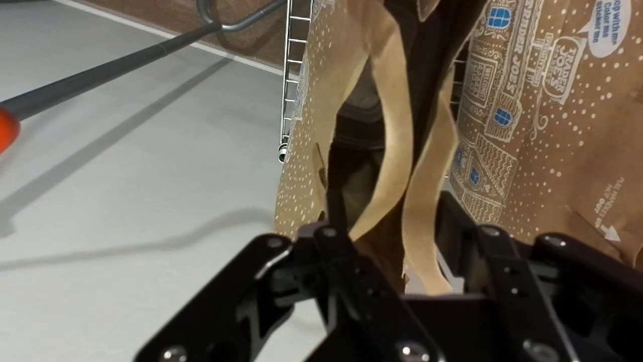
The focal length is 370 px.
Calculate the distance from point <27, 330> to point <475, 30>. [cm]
62.9 cm
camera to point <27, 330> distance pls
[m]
0.378 m
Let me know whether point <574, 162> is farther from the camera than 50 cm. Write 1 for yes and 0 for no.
0
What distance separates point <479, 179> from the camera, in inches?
19.3 in
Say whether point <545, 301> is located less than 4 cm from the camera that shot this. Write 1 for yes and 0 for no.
0
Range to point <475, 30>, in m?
0.494 m
